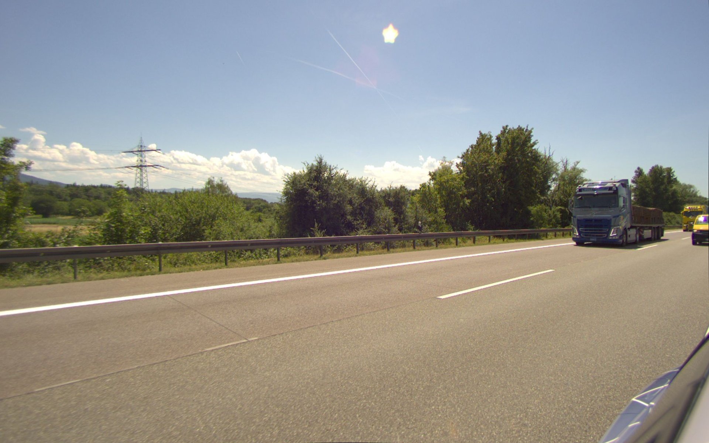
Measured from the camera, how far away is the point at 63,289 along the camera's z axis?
761 centimetres

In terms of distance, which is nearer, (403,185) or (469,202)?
(403,185)

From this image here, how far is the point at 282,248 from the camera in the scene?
1579cm

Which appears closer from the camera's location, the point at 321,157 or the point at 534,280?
the point at 534,280

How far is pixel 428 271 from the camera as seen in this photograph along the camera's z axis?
10344mm

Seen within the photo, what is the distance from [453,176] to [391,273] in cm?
2213

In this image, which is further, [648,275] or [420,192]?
[420,192]

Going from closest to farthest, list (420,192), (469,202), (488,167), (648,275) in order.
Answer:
(648,275) < (420,192) < (469,202) < (488,167)

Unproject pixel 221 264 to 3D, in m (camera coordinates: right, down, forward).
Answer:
(-4.32, 1.51, 12.29)

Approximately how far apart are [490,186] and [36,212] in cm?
2997

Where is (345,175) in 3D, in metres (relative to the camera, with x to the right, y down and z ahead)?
(-0.26, -2.27, 20.87)

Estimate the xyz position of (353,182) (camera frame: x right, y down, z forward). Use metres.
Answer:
(0.20, -1.92, 21.22)

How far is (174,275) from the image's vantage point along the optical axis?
9428 millimetres

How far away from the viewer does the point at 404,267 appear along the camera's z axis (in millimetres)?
11219

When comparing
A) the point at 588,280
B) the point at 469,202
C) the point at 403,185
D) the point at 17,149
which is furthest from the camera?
the point at 469,202

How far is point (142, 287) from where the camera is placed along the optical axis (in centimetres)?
791

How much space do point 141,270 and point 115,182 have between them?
4.90 metres

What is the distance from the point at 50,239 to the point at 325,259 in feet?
31.7

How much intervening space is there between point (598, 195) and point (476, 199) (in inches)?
377

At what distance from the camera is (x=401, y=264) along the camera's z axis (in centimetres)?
1180

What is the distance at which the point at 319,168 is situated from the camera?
1931 cm

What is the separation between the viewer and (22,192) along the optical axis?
1259cm

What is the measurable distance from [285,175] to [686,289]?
1533 centimetres
